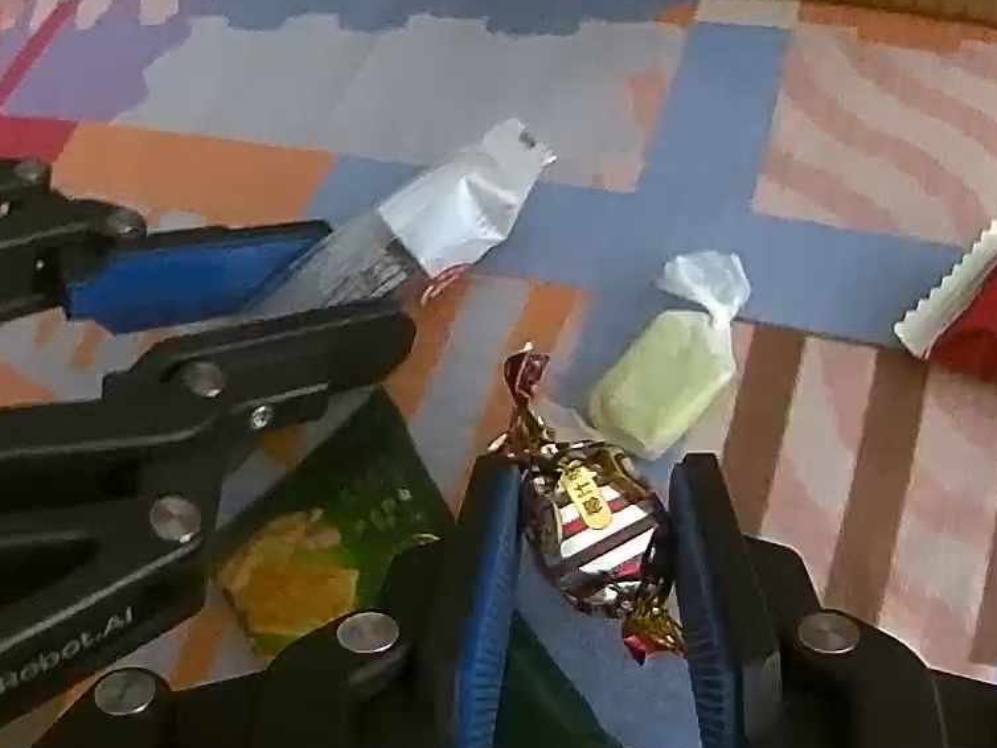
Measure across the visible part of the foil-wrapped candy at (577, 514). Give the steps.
Real size ~ 1.7 cm
Endpoints: (530, 543), (639, 477)
Size in the image = sqrt((639 - 530)**2 + (543 - 477)**2) = 127 px
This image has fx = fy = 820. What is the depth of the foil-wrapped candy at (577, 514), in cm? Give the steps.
Depth = focal length * real size / size in the image = 820 * 1.7 / 127 = 11.0 cm
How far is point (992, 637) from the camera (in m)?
0.111
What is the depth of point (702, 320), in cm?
14.3
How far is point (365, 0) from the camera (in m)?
0.235
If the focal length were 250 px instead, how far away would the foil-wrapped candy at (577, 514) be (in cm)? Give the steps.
Depth = focal length * real size / size in the image = 250 * 1.7 / 127 = 3.3 cm
